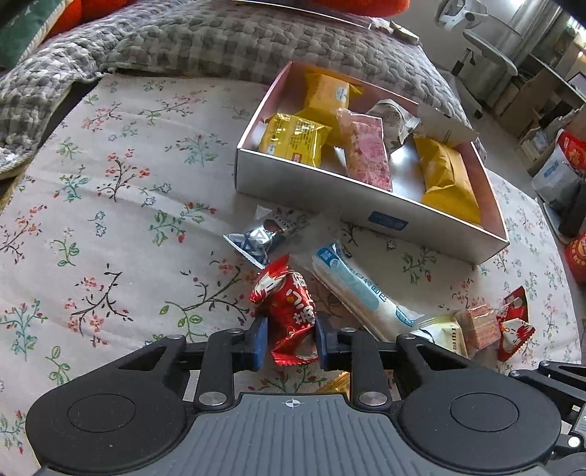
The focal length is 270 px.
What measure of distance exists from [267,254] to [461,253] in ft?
0.58

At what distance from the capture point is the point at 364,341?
91 mm

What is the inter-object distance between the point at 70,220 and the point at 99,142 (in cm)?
9.1

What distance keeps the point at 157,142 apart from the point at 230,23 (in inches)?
7.96

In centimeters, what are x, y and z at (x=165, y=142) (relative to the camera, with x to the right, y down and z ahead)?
(-11.8, -10.1, 21.8)

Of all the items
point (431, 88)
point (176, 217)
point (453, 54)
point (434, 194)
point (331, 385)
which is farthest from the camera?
point (453, 54)

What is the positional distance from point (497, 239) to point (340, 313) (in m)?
0.16

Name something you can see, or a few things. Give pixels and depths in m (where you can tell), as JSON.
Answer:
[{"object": "grey checked quilt", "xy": [205, 40], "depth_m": 0.252}, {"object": "office chair", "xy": [492, 51]}]

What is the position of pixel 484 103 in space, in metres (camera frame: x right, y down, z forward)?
(1.509, -1.186, 1.533)

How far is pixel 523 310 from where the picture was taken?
175 millimetres

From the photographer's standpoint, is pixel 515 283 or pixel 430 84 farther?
pixel 430 84

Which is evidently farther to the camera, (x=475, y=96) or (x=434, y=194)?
(x=475, y=96)

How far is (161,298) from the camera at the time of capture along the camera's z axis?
159mm

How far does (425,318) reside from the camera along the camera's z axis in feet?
0.56

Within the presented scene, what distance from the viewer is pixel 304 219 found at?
0.695 feet

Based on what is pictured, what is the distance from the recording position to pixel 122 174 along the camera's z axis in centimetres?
19.4

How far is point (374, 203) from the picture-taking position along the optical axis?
0.19 meters

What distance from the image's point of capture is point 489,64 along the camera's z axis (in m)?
1.26
